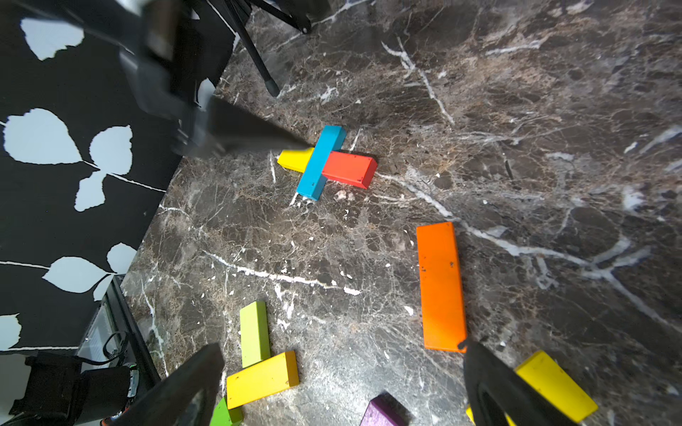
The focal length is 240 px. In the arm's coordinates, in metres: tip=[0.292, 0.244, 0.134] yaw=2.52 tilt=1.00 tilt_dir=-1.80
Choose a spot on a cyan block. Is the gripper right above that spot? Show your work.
Cyan block: pixel (332, 136)
Going straight down, the gripper lands at: (419, 346)
Gap right in the image ≈ -0.071 m
Gap up in the image ≈ 0.216 m
Image right, in the arm's axes = (cos(yaw), sin(yaw)) = (cos(2.52), sin(2.52)) = (-0.813, 0.582)
Image up, in the arm's axes = (-sin(yaw), cos(yaw)) = (-0.582, -0.813)
Move = gap right × image right + gap up × image up = -0.071 × (-0.813, 0.582) + 0.216 × (-0.582, -0.813) = (-0.068, -0.217) m
Target = tip + move = (0.292, 0.244) + (-0.068, -0.217) = (0.224, 0.027) m
Length of the move = √((-0.068)² + (-0.217)²) = 0.227 m
Lined up (within 0.02 m)? 0.227 ≥ 0.02, so no
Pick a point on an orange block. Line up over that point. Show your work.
Orange block: pixel (444, 318)
Going straight down, the gripper lands at: (419, 346)
Gap right in the image ≈ 0.024 m
Gap up in the image ≈ 0.017 m
Image right, in the arm's axes = (cos(yaw), sin(yaw)) = (cos(2.52), sin(2.52)) = (-0.813, 0.582)
Image up, in the arm's axes = (-sin(yaw), cos(yaw)) = (-0.582, -0.813)
Move = gap right × image right + gap up × image up = 0.024 × (-0.813, 0.582) + 0.017 × (-0.582, -0.813) = (-0.029, 0.000) m
Target = tip + move = (0.292, 0.244) + (-0.029, 0.000) = (0.263, 0.244) m
Length of the move = √((-0.029)² + 0.000²) = 0.029 m
Lined up to begin with (within 0.02 m)? 0.029 ≥ 0.02, so no
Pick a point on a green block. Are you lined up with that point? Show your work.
Green block: pixel (252, 314)
Going straight down, the gripper lands at: (419, 346)
Gap right in the image ≈ -0.183 m
Gap up in the image ≈ 0.027 m
Image right, in the arm's axes = (cos(yaw), sin(yaw)) = (cos(2.52), sin(2.52)) = (-0.813, 0.582)
Image up, in the arm's axes = (-sin(yaw), cos(yaw)) = (-0.582, -0.813)
Move = gap right × image right + gap up × image up = -0.183 × (-0.813, 0.582) + 0.027 × (-0.582, -0.813) = (0.133, -0.128) m
Target = tip + move = (0.292, 0.244) + (0.133, -0.128) = (0.425, 0.116) m
Length of the move = √(0.133² + (-0.128)²) = 0.185 m
Lined up (within 0.02 m)? 0.185 ≥ 0.02, so no
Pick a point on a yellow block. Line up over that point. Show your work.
Yellow block: pixel (268, 377)
Going straight down, the gripper lands at: (419, 346)
Gap right in the image ≈ -0.150 m
Gap up in the image ≈ -0.030 m
Image right, in the arm's axes = (cos(yaw), sin(yaw)) = (cos(2.52), sin(2.52)) = (-0.813, 0.582)
Image up, in the arm's axes = (-sin(yaw), cos(yaw)) = (-0.582, -0.813)
Move = gap right × image right + gap up × image up = -0.150 × (-0.813, 0.582) + (-0.030) × (-0.582, -0.813) = (0.139, -0.063) m
Target = tip + move = (0.292, 0.244) + (0.139, -0.063) = (0.431, 0.181) m
Length of the move = √(0.139² + (-0.063)²) = 0.153 m
Lined up to begin with (within 0.02 m)? 0.153 ≥ 0.02, so no
